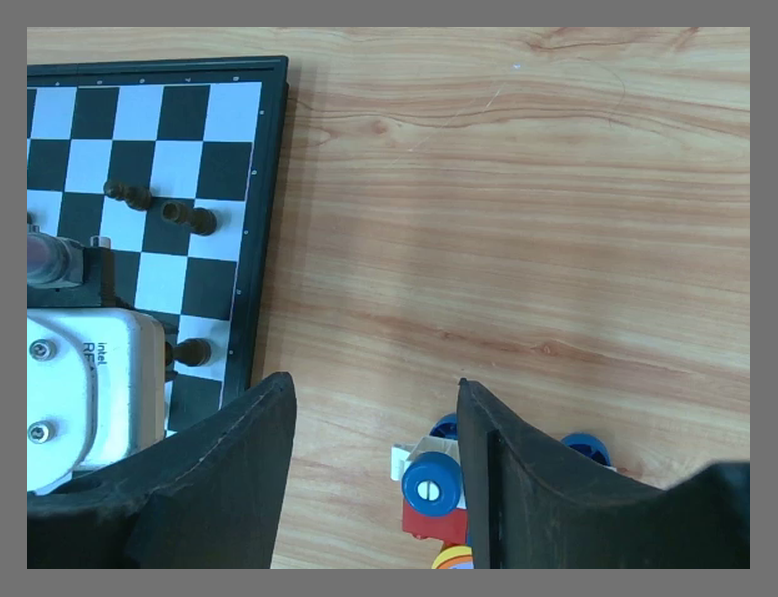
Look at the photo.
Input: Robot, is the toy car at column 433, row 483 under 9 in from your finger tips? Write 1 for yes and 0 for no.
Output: 1
